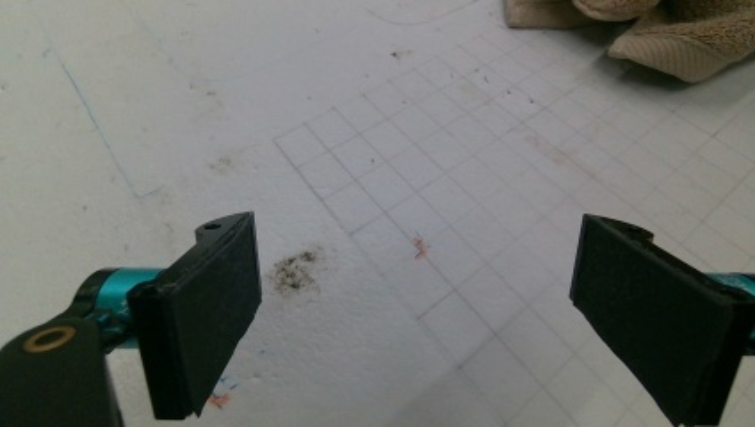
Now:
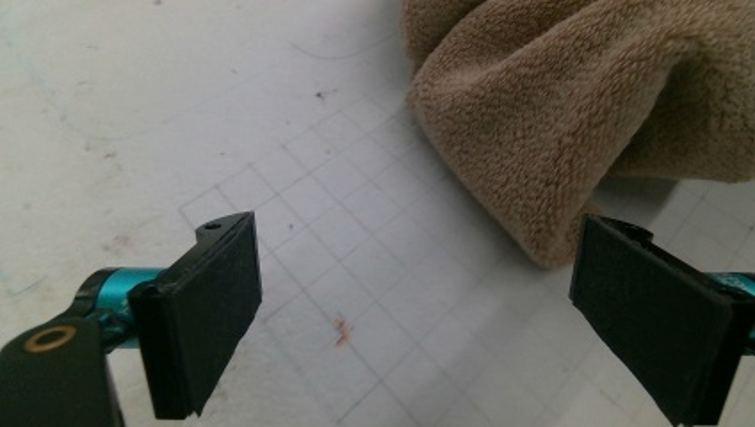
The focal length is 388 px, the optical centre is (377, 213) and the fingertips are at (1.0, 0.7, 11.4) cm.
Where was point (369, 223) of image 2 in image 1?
[442, 163]
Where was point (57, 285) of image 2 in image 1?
[174, 193]
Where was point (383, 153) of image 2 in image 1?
[454, 107]
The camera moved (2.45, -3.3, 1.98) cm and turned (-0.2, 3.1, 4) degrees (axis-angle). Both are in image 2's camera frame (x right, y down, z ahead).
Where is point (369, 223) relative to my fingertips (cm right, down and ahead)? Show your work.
Match in image 1: (442, 163)
Lens distortion: small
With the camera's turn undone = (442, 163) rotated by (0.2, -3.1, -4) degrees = (417, 158)
Parallax in y = 158 − 223 = -65 px
Pixels from centre = 158 − 213 = -55 px
Depth = (focal length × move down − pixels from centre × move ahead) / parallax = (388 × (-3.3) − (-55) × 1.98) / (-65) = (-1280.4 − (-108.9)) / (-65) = -1171.5 / (-65) = 18.0 cm
Right of the camera = (x − centre x) × depth / focal length = (369 − 377) × 18.0 / 388 = -0.4 cm
Down from the camera = (y − centre y) × depth / focal length = (223 − 213) × 18.0 / 388 = 0.5 cm
Offset = (right, down, depth) − fingertips = (-0.4, 0.5, 18.0) − (1.0, 0.7, 11.4) = (-1.4, -0.2, 6.6) cm
Between the fingers? no
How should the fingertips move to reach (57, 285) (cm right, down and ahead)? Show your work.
Match in image 1: (174, 193)
Lens distortion: small
With the camera's turn undone = (174, 193) rotated by (0.2, -3.1, -4) degrees = (145, 206)
Parallax in x = 145 − 57 = 88 px
Pixels from centre = 145 − 377 = -232 px
Depth = (focal length × move right − pixels from centre × move ahead) / parallax = (388 × 2.45 − (-232) × 1.98) / 88 = (950.6 − (-459.36)) / 88 = 1409.96 / 88 = 16.0 cm
Right of the camera ≈ -13.4 cm
Down from the camera ≈ 3.0 cm
Offset = (right, down, depth) − fingertips = (-13.4, 3.0, 16.0) − (1.0, 0.7, 11.4) = (-14.4, 2.3, 4.6) cm
Between the fingers? no
